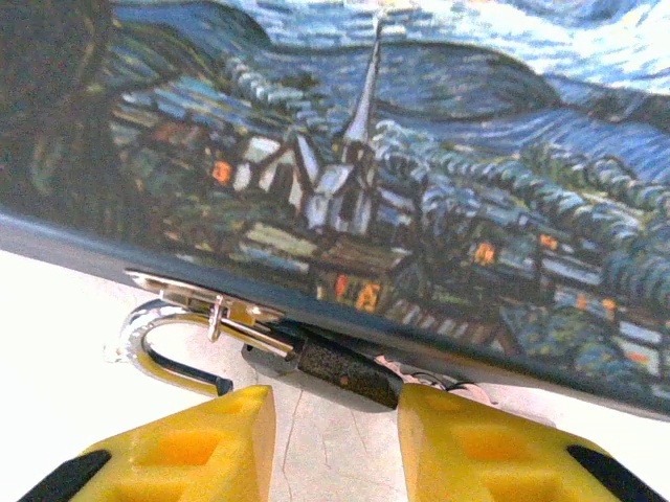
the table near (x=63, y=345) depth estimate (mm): 110
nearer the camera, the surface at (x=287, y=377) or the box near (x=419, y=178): box near (x=419, y=178)
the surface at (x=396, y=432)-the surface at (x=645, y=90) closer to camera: surface at (x=645, y=90)
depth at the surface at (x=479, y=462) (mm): 60
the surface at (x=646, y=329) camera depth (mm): 56
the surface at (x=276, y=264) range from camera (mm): 51
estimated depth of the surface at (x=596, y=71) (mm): 65
